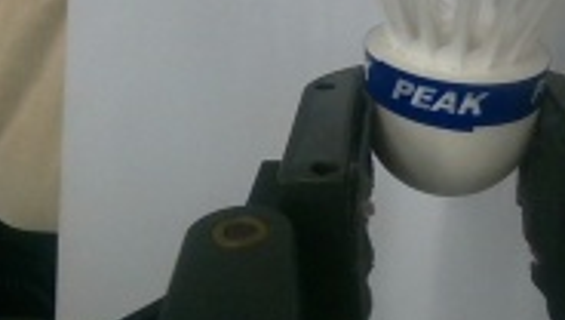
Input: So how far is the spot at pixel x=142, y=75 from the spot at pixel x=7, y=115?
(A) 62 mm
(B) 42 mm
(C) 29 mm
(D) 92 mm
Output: D
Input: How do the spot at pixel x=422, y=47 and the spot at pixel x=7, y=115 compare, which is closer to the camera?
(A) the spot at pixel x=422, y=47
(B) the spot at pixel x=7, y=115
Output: A
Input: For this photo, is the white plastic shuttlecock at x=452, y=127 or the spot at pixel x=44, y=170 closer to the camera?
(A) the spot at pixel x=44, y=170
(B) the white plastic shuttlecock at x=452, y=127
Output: B
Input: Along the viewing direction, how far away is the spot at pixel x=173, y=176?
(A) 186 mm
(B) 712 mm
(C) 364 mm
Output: A
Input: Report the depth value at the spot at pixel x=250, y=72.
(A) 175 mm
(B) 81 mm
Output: A
